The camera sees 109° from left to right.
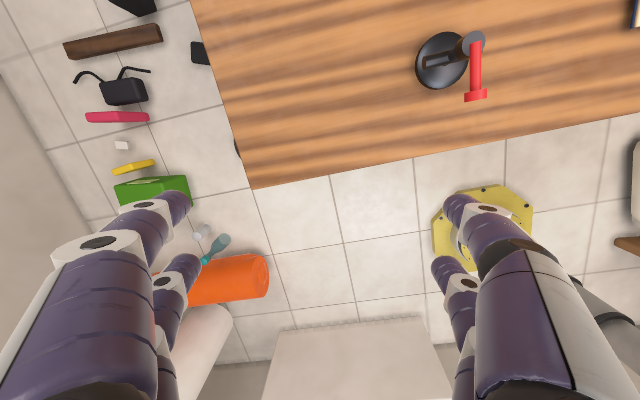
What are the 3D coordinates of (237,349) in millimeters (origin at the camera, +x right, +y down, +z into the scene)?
(-700, 1268, 1932)

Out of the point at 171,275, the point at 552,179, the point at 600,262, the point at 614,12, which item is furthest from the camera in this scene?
the point at 600,262

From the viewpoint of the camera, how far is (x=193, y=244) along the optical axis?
5.312 ft

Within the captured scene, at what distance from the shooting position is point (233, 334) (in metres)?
1.88

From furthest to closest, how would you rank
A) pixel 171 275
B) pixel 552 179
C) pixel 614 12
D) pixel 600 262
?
pixel 600 262
pixel 552 179
pixel 614 12
pixel 171 275

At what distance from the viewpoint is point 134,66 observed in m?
1.26

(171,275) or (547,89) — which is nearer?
(171,275)

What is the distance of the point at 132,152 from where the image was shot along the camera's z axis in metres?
1.43

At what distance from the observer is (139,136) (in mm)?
1392

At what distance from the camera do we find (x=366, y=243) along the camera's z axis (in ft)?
5.00

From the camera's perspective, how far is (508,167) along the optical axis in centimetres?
130.5

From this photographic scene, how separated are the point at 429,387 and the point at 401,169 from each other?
1.22 metres

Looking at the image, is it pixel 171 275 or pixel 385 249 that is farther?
pixel 385 249

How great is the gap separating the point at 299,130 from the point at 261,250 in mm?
1228

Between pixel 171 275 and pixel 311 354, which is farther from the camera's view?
pixel 311 354

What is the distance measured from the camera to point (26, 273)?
1282mm

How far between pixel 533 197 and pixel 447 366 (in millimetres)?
1271

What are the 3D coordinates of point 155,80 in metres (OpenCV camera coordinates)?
(-0.925, -0.672, 1.281)

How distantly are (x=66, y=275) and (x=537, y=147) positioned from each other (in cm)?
177.9

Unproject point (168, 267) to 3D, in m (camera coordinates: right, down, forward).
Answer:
(-0.122, 0.055, 0.184)

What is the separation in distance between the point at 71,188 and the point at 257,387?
1.95 meters

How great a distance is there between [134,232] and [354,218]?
4.601ft

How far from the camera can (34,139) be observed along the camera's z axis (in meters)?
1.42
